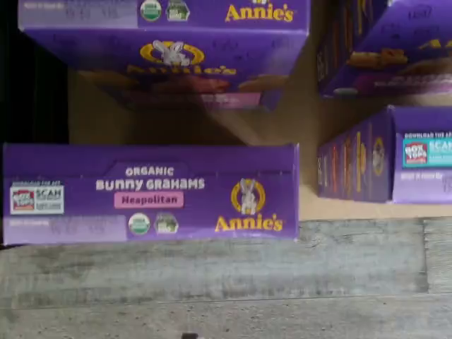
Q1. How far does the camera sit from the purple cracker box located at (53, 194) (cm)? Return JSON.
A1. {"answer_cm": 19.6}

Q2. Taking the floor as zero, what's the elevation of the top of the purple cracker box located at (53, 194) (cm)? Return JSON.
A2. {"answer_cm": 27.7}

